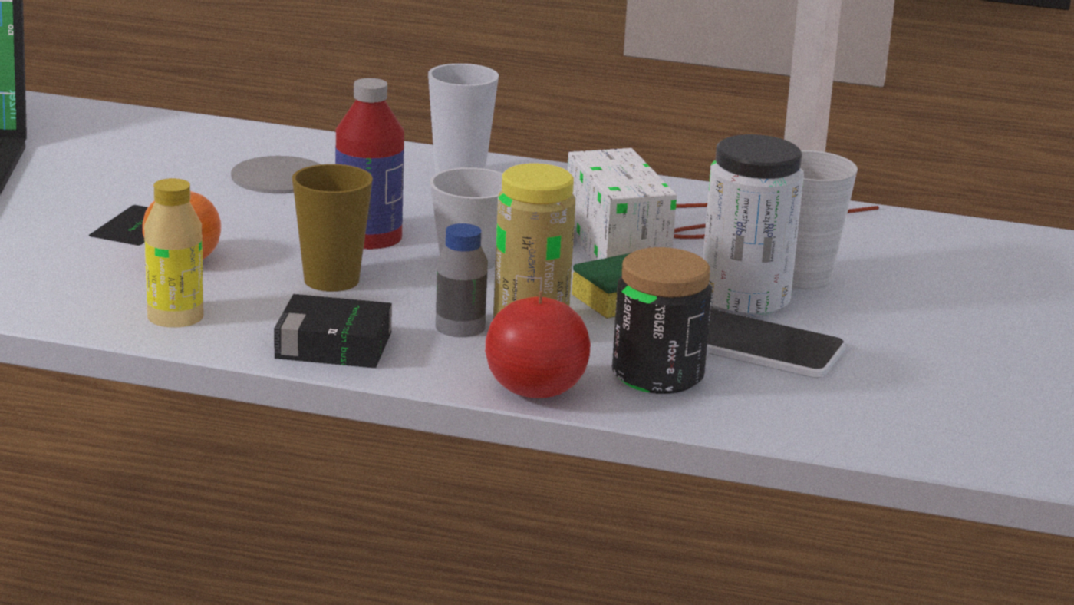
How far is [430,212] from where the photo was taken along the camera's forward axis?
2.018 metres

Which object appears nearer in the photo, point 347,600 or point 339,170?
point 339,170

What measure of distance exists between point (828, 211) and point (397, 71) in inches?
102.19

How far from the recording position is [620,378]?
1692 mm

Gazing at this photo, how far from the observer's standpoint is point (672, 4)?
4.445m

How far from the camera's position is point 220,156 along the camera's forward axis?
213.0 cm

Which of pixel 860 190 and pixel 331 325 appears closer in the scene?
pixel 331 325

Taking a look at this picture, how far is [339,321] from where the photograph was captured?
1.714 m

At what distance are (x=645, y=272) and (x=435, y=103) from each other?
46.8cm

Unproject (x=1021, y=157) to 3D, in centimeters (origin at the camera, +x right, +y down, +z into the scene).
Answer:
(94.1, -28.2, 405.3)

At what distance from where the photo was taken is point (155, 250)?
5.675 feet

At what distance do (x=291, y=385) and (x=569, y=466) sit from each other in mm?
1188

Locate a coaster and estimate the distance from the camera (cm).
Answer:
(268, 173), 208.0 cm

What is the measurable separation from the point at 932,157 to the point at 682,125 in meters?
0.491

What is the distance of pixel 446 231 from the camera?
1743 mm

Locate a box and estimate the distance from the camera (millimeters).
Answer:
[333, 331], 1696 millimeters

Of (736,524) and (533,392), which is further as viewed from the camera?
(736,524)

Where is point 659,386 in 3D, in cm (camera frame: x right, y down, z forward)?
(9.8, 6.7, 167.6)

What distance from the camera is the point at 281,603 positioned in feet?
8.182
